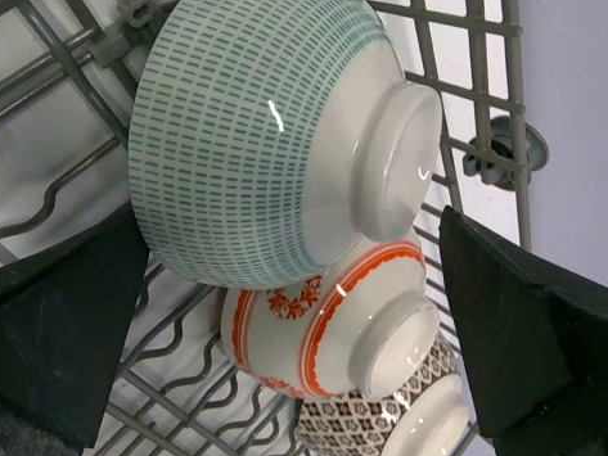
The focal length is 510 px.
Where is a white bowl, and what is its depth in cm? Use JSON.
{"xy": [355, 326], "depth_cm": 20.7}
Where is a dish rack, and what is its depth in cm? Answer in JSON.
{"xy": [206, 416], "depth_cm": 25.6}
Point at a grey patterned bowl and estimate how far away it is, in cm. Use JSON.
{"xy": [411, 429], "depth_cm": 27.7}
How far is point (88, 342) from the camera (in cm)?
11.0
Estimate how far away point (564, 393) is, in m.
0.075
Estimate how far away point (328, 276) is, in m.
0.205
